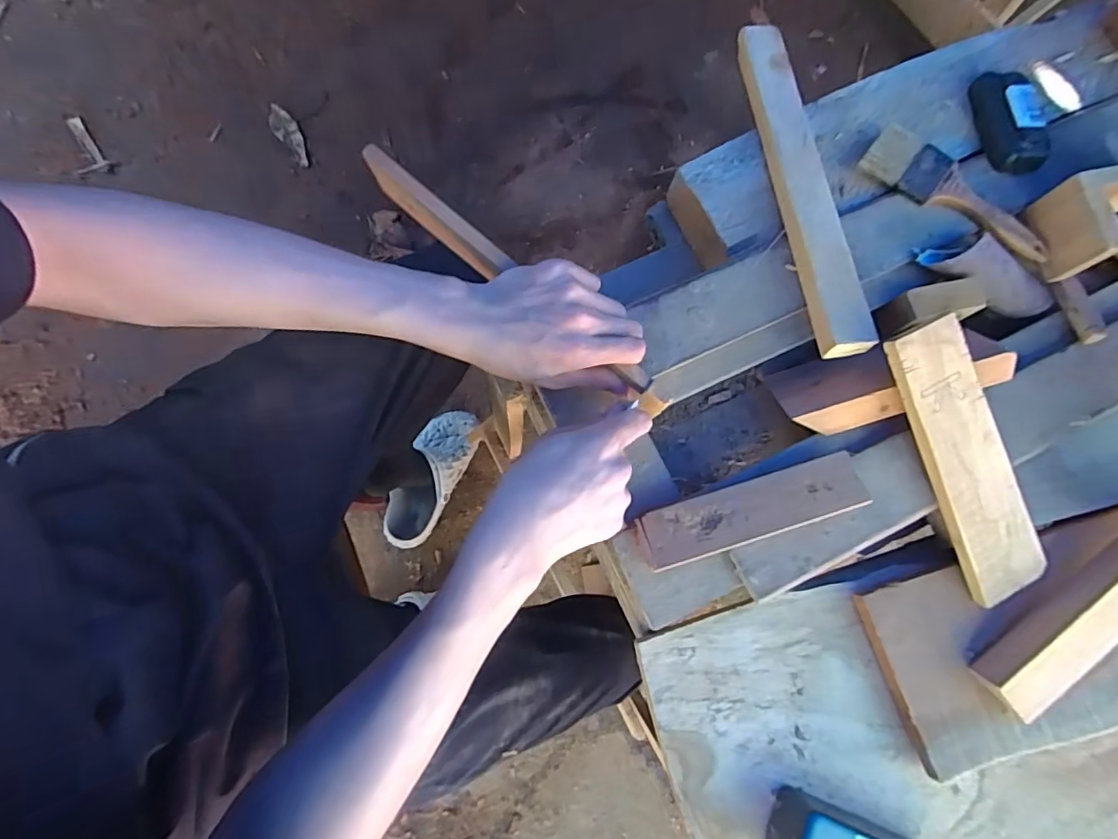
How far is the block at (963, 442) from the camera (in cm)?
43.6
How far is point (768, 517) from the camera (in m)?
0.421
